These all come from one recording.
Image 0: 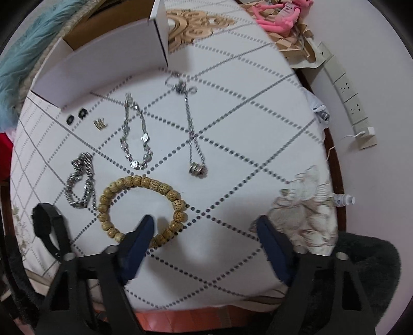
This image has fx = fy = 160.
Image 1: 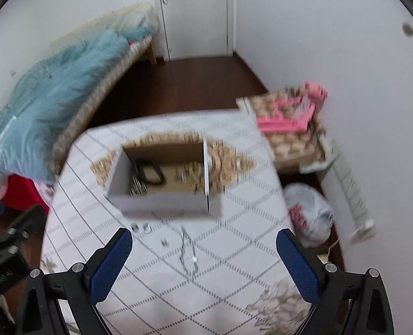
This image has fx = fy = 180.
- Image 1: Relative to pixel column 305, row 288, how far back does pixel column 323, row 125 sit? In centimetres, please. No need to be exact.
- 63 centimetres
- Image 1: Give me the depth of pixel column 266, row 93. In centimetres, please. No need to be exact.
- 134 centimetres
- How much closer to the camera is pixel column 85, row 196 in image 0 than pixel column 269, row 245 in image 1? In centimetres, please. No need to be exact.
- 15 centimetres
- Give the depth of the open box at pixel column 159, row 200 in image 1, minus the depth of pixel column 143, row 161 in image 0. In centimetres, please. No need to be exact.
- 14 centimetres
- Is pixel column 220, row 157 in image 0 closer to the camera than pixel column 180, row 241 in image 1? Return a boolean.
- True
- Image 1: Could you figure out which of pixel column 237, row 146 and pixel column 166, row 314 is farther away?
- Pixel column 237, row 146
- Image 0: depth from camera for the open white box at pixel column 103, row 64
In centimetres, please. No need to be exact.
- 11 centimetres
